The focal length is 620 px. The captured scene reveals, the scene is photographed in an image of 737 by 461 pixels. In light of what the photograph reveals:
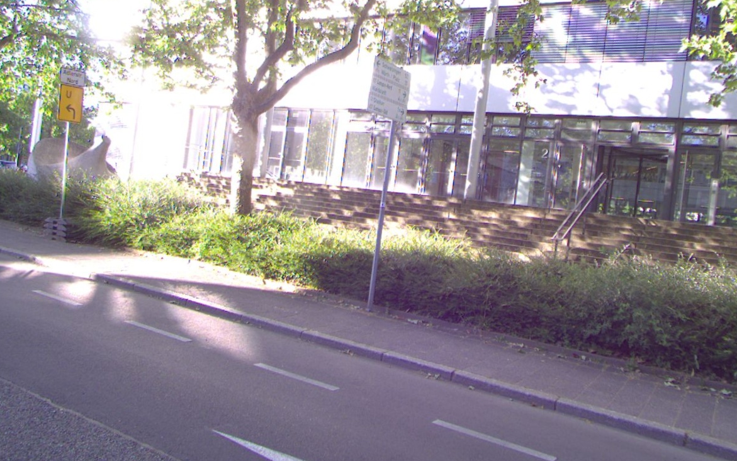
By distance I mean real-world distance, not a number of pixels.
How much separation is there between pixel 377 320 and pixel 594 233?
8583 millimetres

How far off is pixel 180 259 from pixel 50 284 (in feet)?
9.77

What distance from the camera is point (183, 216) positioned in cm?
1278

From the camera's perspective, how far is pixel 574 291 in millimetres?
8356

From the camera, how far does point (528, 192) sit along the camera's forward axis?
22.4 metres

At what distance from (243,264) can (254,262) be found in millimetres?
218

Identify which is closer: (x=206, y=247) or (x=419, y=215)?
(x=206, y=247)

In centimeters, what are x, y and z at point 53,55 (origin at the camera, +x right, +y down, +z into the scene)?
(-1048, -562, 2060)

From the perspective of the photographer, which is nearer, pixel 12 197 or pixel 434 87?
pixel 12 197

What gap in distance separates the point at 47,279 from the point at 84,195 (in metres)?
4.99

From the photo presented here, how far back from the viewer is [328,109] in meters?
26.1

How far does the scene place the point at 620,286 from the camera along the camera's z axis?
8.35 metres

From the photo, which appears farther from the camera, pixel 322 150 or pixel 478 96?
pixel 322 150

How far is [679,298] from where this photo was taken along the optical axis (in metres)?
7.83

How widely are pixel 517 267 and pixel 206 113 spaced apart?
2519cm

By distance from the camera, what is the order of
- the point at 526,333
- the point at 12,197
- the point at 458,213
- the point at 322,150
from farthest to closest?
the point at 322,150, the point at 458,213, the point at 12,197, the point at 526,333

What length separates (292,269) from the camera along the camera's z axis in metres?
10.4

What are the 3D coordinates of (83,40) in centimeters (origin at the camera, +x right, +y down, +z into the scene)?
(-847, -543, 1837)

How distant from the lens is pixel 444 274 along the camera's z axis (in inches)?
384

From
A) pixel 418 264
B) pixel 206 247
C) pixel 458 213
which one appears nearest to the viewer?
pixel 418 264

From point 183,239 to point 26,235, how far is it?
4411 mm

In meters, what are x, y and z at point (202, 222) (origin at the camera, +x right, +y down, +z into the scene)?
(-3.30, -0.16, 12.42)

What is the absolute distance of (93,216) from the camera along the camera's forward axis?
517 inches
